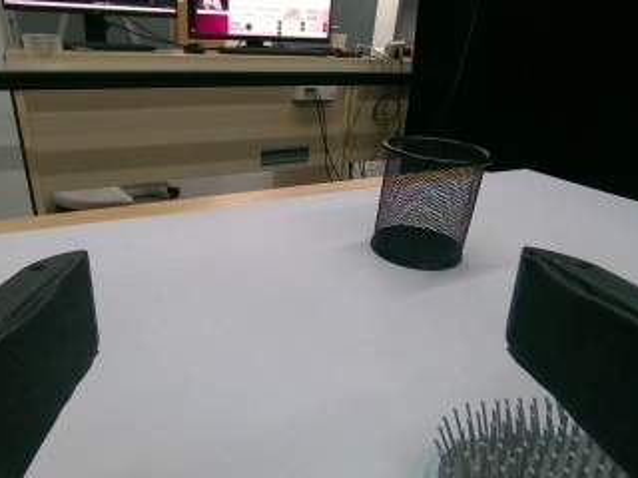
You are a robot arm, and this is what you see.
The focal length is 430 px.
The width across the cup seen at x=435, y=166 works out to 3 inches.
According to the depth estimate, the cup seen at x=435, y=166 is 13 inches from the camera.
